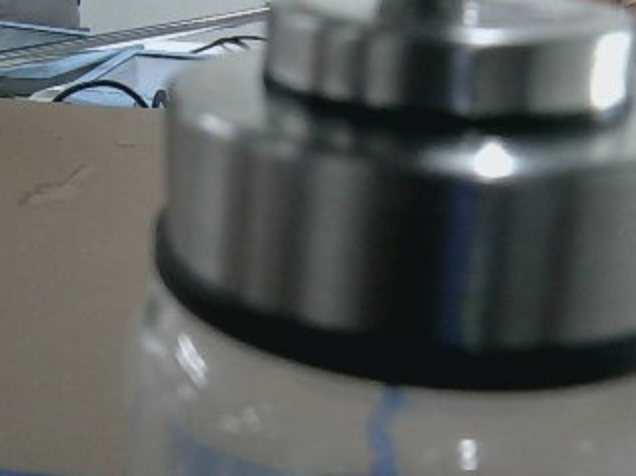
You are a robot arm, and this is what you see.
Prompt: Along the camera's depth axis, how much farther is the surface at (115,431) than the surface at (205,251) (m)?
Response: 0.118 metres

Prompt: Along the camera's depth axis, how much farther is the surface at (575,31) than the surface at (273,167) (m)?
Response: 0.030 metres

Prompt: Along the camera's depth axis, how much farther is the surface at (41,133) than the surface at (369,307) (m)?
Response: 0.415 metres

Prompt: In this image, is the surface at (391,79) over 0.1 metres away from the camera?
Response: Yep

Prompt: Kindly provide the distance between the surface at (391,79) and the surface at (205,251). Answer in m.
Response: 0.063 metres

